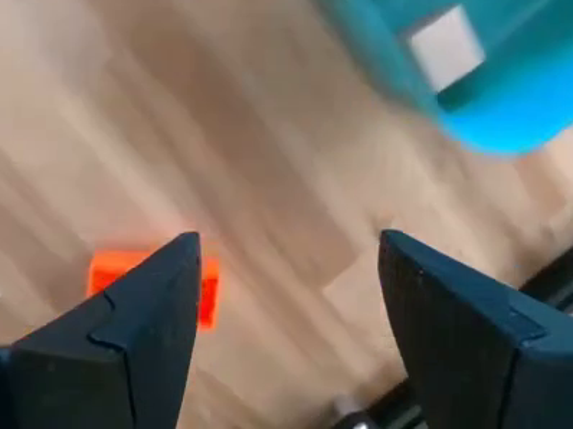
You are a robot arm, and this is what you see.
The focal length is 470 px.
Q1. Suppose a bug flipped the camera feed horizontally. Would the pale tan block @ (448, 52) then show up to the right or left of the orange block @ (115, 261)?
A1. Left.

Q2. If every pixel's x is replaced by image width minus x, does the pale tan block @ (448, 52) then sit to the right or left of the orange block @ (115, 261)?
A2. Left.

